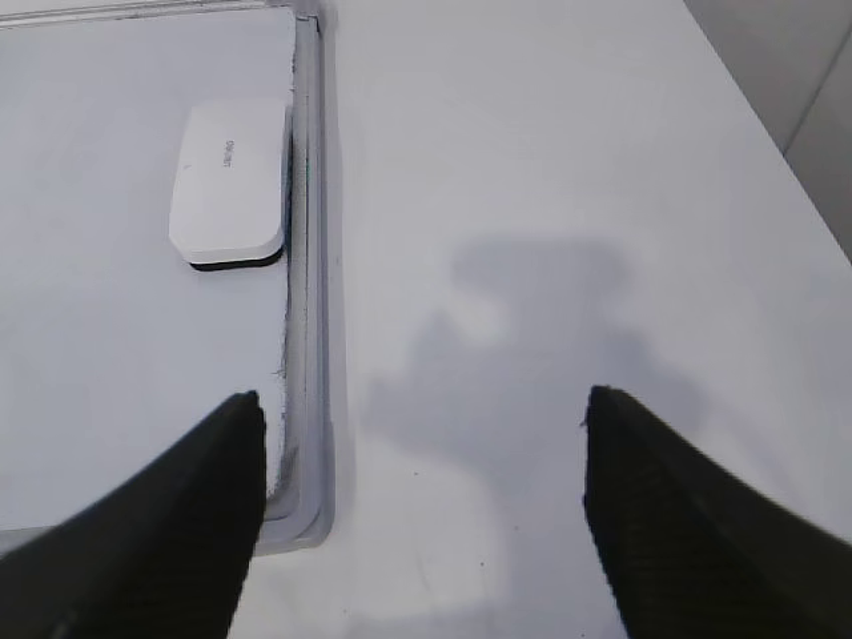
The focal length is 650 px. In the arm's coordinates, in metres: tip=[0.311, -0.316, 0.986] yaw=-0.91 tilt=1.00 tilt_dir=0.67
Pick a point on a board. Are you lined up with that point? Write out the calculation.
Board: at (107, 333)
Where the gripper would land if it went straight down: (421, 598)
Offset right in the image ≈ -0.171 m
Offset up in the image ≈ 0.138 m
Image right, in the arm's axes = (cos(yaw), sin(yaw)) = (cos(-0.91), sin(-0.91)) = (0.614, -0.790)
Image up, in the arm's axes = (-sin(yaw), cos(yaw)) = (0.790, 0.614)
Move = offset right × image right + offset up × image up = -0.171 × (0.614, -0.790) + 0.138 × (0.790, 0.614) = (0.004, 0.220) m
Goal = tip + move = (0.311, -0.316) + (0.004, 0.220) = (0.315, -0.096) m
Length of the move = √(0.004² + 0.220²) = 0.220 m
Lined up (within 0.02 m)? 0.220 ≥ 0.02, so no
